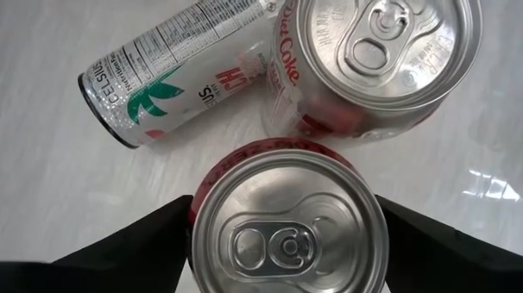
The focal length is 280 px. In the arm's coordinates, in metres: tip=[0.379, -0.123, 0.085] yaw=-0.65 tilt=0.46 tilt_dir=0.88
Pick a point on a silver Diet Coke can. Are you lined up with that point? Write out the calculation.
Silver Diet Coke can: pixel (376, 59)
Where the gripper would land: (275, 206)
Error right in the picture ≈ 0.027 m
Error up in the picture ≈ 0.044 m
Picture right, in the arm's axes = (cos(yaw), sin(yaw)) = (cos(-0.65), sin(-0.65)) = (0.796, -0.605)
Picture up, in the arm's axes = (-sin(yaw), cos(yaw)) = (0.605, 0.796)
Move = error right × picture right + error up × picture up = 0.027 × (0.796, -0.605) + 0.044 × (0.605, 0.796) = (0.048, 0.019) m
Goal = tip + move = (0.379, -0.123) + (0.048, 0.019) = (0.427, -0.104) m
Distance to move = √(0.048² + 0.019²) = 0.052 m
Lined up (within 0.02 m)? 0.052 ≥ 0.02, so no
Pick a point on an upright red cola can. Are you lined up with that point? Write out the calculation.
Upright red cola can: pixel (289, 233)
Where the gripper would land: (275, 206)
Error right in the picture ≈ 0.001 m
Error up in the picture ≈ -0.006 m
Picture right, in the arm's axes = (cos(yaw), sin(yaw)) = (cos(-0.65), sin(-0.65)) = (0.796, -0.605)
Picture up, in the arm's axes = (-sin(yaw), cos(yaw)) = (0.605, 0.796)
Move = error right × picture right + error up × picture up = 0.001 × (0.796, -0.605) + (-0.006) × (0.605, 0.796) = (-0.003, -0.005) m
Goal = tip + move = (0.379, -0.123) + (-0.003, -0.005) = (0.376, -0.128) m
Distance to move = √((-0.003)² + (-0.005)²) = 0.006 m
Lined up (within 0.02 m)? 0.006 < 0.02, so yes
